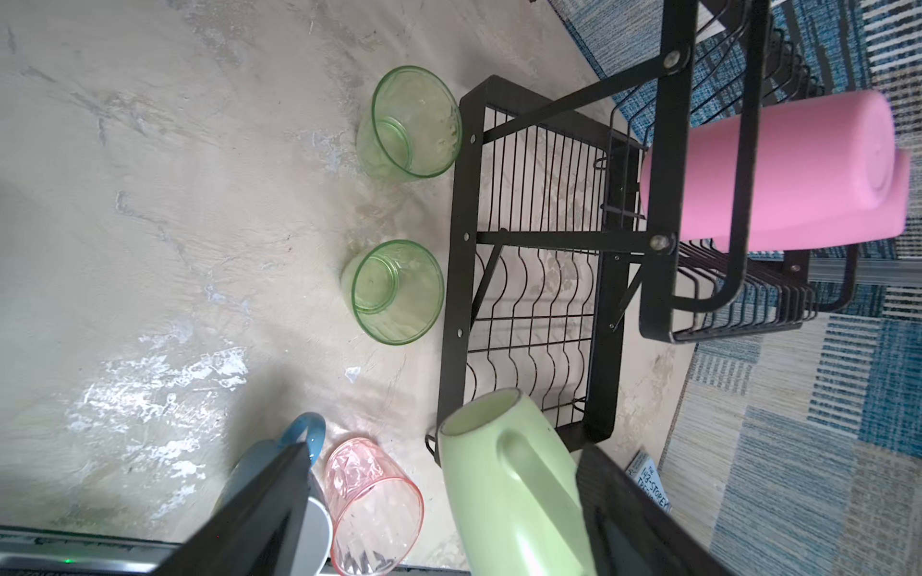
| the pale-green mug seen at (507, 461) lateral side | right |
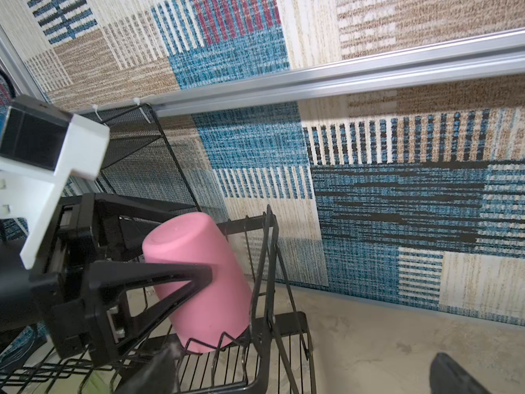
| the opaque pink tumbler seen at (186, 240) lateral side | left |
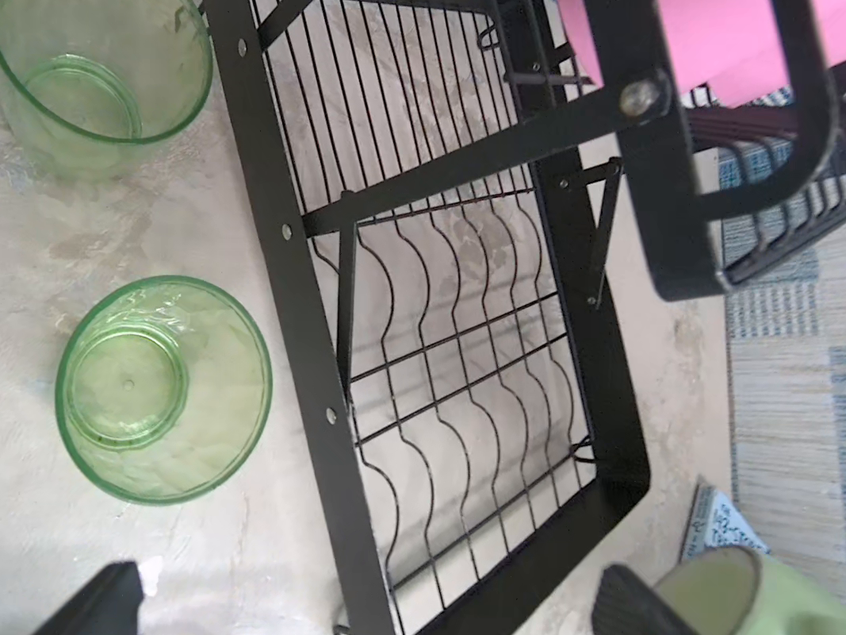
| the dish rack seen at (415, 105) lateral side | right |
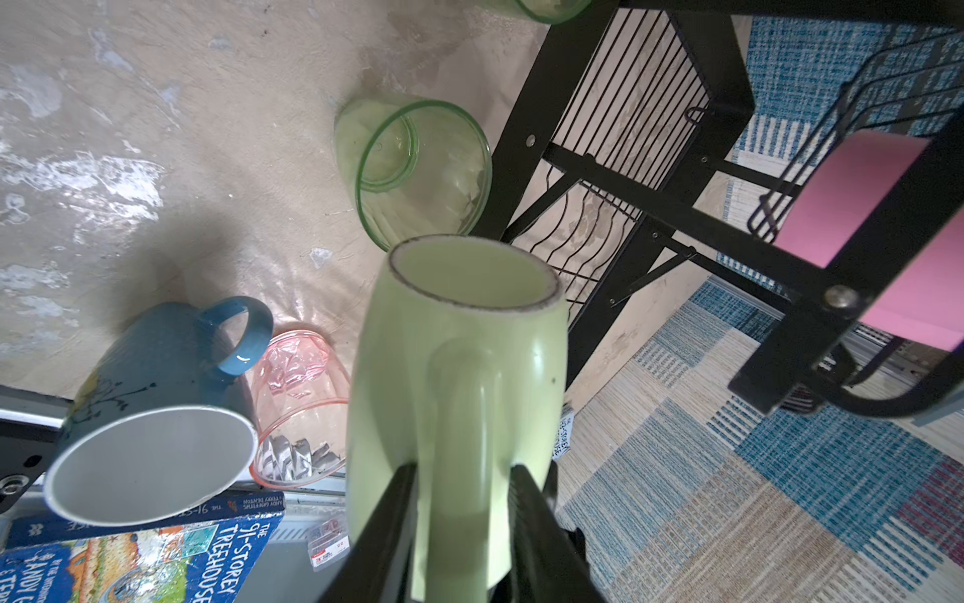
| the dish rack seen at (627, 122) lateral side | right |
